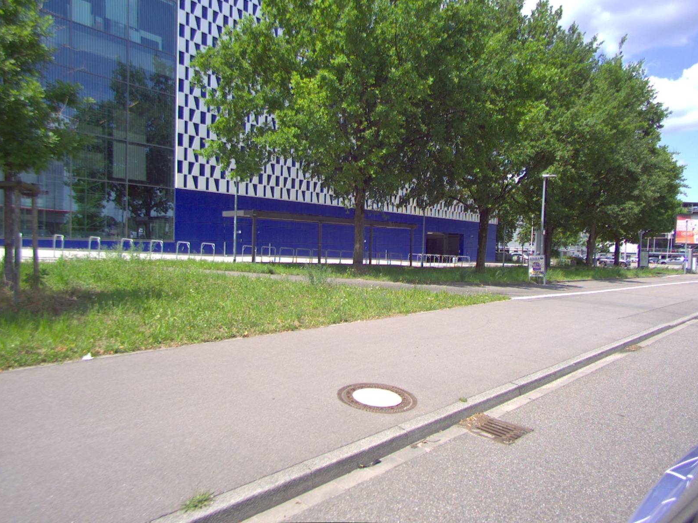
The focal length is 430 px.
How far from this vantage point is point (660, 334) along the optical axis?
29.5 feet

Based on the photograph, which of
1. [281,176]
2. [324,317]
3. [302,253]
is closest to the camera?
[324,317]

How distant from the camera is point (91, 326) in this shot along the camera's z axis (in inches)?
220

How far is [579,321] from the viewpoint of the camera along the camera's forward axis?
9.12 metres

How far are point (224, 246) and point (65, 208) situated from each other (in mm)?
8802

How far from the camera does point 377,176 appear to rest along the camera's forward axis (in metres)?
16.6

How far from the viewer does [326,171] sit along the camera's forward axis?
1884cm

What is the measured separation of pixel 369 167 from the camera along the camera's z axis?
54.2 ft

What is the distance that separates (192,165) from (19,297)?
67.4 feet

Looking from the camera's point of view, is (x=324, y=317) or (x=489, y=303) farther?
(x=489, y=303)

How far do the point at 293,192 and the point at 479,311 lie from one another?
23224 millimetres

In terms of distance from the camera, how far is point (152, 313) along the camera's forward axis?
662 centimetres

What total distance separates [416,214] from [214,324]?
37.4 meters

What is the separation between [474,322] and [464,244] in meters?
42.9

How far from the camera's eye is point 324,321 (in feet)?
24.1

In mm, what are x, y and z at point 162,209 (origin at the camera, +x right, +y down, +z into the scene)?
(-15329, -4094, 34933)

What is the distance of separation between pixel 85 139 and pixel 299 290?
509 centimetres

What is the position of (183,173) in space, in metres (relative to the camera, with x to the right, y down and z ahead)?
(-9.73, -4.99, 25.04)

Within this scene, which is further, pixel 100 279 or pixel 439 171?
pixel 439 171

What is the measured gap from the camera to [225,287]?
9.32 meters

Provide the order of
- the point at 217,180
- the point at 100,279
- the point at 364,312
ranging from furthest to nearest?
the point at 217,180 > the point at 100,279 > the point at 364,312

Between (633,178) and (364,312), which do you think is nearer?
(364,312)

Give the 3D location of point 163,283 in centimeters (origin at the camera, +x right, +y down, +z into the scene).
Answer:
(-401, 45, 923)
